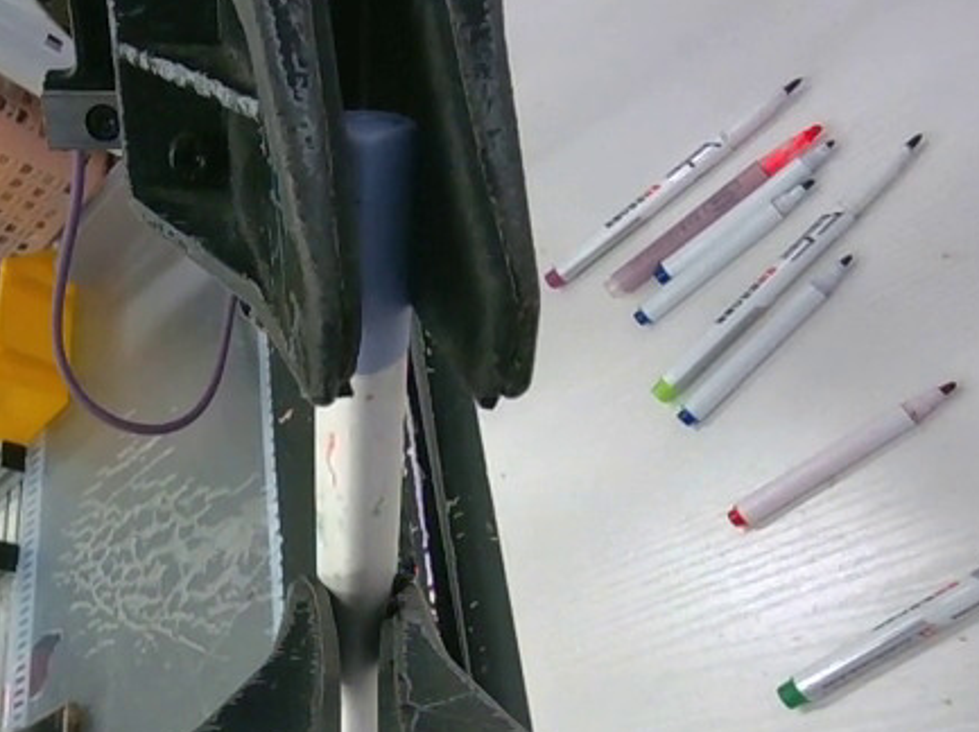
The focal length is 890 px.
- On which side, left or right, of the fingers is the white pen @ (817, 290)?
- right
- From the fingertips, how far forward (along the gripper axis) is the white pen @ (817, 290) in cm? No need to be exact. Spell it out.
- nineteen centimetres
